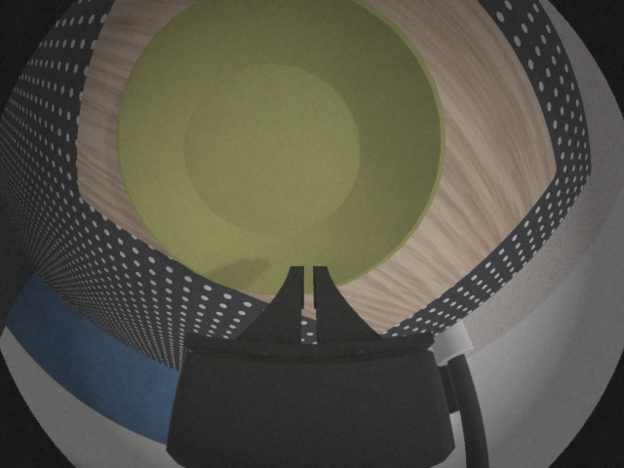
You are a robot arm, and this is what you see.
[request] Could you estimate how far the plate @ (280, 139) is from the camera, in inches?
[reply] 3.8in
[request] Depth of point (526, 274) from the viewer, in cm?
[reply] 120.5cm
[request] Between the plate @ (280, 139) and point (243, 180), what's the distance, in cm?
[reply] 3.2cm
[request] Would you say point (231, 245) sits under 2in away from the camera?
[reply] No
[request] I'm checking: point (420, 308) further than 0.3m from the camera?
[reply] No
